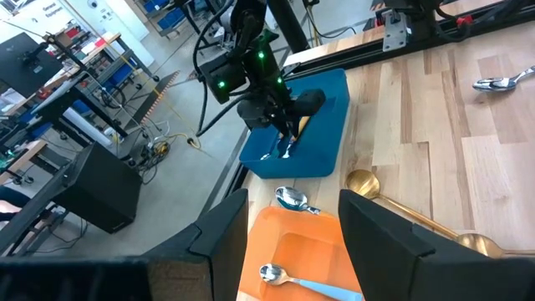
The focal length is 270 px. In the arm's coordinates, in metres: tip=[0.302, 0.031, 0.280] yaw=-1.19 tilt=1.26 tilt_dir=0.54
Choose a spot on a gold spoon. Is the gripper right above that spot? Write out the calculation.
Gold spoon: pixel (361, 180)
Where the gripper would land: below the picture
Offset right in the picture ≈ 0.021 m
Offset up in the picture ≈ 0.230 m
Picture right, in the arm's axes = (cos(yaw), sin(yaw)) = (cos(-1.19), sin(-1.19)) = (0.372, -0.928)
Picture up, in the arm's axes = (-sin(yaw), cos(yaw)) = (0.928, 0.372)
Move = offset right · picture right + offset up · picture up = 0.021 · (0.372, -0.928) + 0.230 · (0.928, 0.372) = (0.221, 0.066) m
Target = tip + move = (0.302, 0.031) + (0.221, 0.066) = (0.523, 0.097) m
Length of the move = √(0.221² + 0.066²) = 0.231 m
Lined up (within 0.02 m)? 0.231 ≥ 0.02, so no
